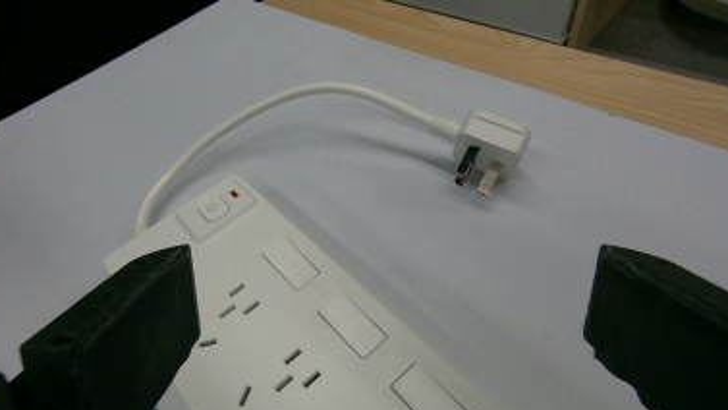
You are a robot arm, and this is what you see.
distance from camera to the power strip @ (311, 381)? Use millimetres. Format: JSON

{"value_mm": 161}

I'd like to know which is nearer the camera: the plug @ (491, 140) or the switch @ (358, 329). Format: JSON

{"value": "switch"}

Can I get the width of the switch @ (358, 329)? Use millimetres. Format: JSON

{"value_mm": 13}

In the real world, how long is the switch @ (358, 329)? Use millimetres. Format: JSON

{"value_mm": 28}

